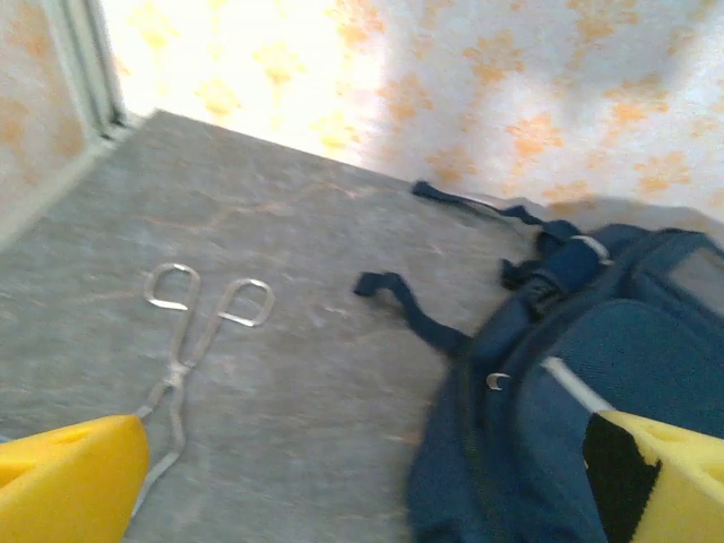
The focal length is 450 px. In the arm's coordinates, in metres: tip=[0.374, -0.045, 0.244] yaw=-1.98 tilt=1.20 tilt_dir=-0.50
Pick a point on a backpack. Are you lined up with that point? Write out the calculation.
Backpack: at (589, 384)
Where the gripper would land if lowered straight down: below the picture
Offset right in the picture ≈ 0.182 m
Offset up in the picture ≈ 0.103 m
Picture right, in the arm's axes = (cos(yaw), sin(yaw)) = (cos(-1.98), sin(-1.98)) = (-0.398, -0.917)
Picture up, in the arm's axes = (-sin(yaw), cos(yaw)) = (0.917, -0.398)
Move = offset right × picture right + offset up × picture up = 0.182 × (-0.398, -0.917) + 0.103 × (0.917, -0.398) = (0.022, -0.208) m
Target = tip + move = (0.374, -0.045) + (0.022, -0.208) = (0.396, -0.253) m
Length of the move = √(0.022² + (-0.208)²) = 0.209 m
Lined up (within 0.02 m)? 0.209 ≥ 0.02, so no
